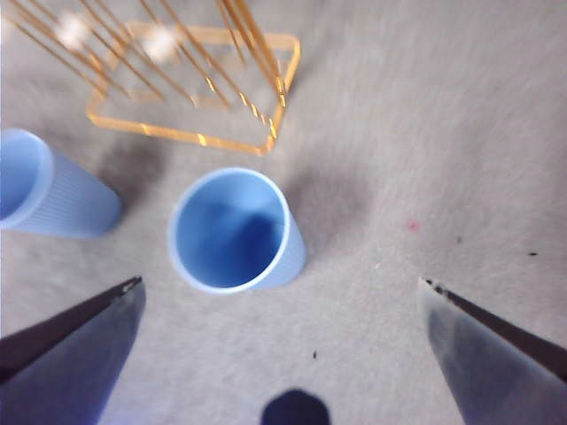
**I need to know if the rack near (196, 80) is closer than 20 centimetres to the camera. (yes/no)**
no

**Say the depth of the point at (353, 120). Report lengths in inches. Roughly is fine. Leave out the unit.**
15

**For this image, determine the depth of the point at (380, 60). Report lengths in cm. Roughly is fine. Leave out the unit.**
38

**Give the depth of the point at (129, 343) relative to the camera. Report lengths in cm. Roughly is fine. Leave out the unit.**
12

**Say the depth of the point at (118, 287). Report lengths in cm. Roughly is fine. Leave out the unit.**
12

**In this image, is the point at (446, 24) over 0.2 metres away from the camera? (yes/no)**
yes

